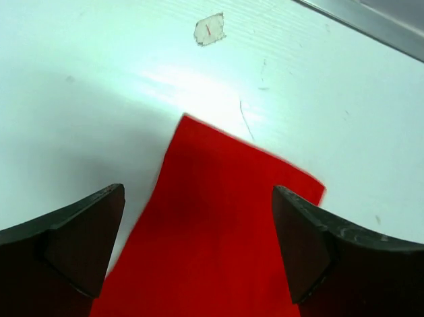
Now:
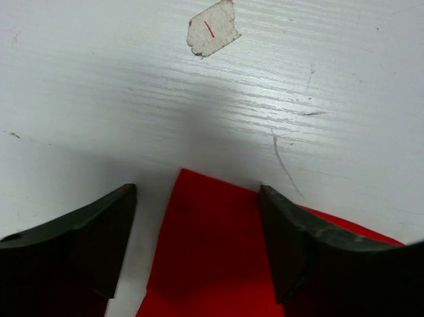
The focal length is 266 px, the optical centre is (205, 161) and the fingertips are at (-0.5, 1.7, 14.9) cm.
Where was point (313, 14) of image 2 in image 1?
[266, 31]
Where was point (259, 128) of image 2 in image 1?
[232, 94]
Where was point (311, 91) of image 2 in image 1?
[262, 75]
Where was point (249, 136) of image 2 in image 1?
[226, 98]
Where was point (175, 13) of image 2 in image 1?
[188, 16]
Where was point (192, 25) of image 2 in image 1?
[198, 25]
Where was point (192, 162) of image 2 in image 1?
[191, 110]
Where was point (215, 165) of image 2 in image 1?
[205, 114]
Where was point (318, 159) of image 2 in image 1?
[264, 117]
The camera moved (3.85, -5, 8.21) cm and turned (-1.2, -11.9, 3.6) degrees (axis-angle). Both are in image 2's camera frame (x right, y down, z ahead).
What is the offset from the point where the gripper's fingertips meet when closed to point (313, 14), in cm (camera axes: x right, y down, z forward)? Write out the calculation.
Same point in image 1: (266, 31)
Lens distortion: small
Corrected for the turn = (266, 31) rotated by (1.2, 11.9, -3.6) degrees = (320, 9)
Disparity in x = 320 - 313 = 7 px, too small to triangulate
Estimated depth: about 13.3 cm
Right of the camera: about 5.5 cm
Down from the camera: about -7.5 cm
Offset = (right, down, depth) - fingertips = (5.5, -7.5, 13.3) - (-0.5, 1.7, 14.9) = (6.0, -9.2, -1.6) cm
Between the fingers? no
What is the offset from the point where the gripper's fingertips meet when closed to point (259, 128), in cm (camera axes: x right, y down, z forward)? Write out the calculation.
Same point in image 1: (232, 94)
Lens distortion: small
Corrected for the turn = (232, 94) rotated by (1.2, 11.9, -3.6) degrees = (285, 82)
Disparity in y = 82 - 128 = -46 px
Pixels from centre = 82 - 161 = -79 px
Depth = (focal length * move down - pixels from centre * move ahead) / disparity = (266 * (-5) - (-79) * 8.21) / (-46) = (-1330 - (-648.59)) / (-46) = -681.41 / (-46) = 14.8 cm
Right of the camera = (x - centre x) * depth / focal length = (259 - 205) * 14.8 / 266 = 3.0 cm
Down from the camera = (y - centre y) * depth / focal length = (128 - 161) * 14.8 / 266 = -1.8 cm
Offset = (right, down, depth) - fingertips = (3.0, -1.8, 14.8) - (-0.5, 1.7, 14.9) = (3.5, -3.5, -0.1) cm
Between the fingers? no
